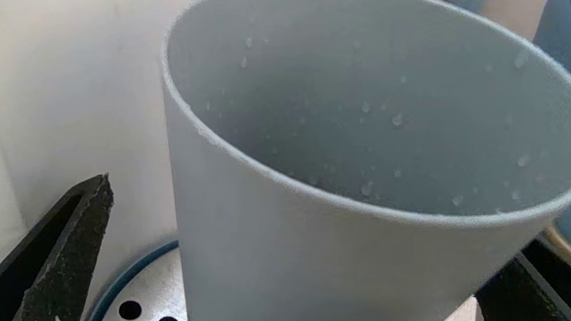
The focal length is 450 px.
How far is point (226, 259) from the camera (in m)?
0.07
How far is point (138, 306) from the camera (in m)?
0.17
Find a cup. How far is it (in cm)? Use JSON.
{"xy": [388, 138], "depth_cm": 11.6}
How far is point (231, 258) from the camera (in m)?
0.07
